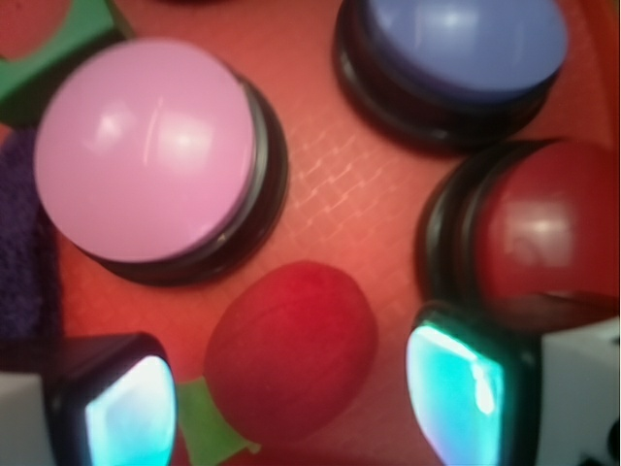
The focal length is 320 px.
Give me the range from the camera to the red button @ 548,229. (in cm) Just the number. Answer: 8.7
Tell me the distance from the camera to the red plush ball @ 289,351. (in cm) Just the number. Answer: 7.8
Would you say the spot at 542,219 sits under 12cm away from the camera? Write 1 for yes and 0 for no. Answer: 1
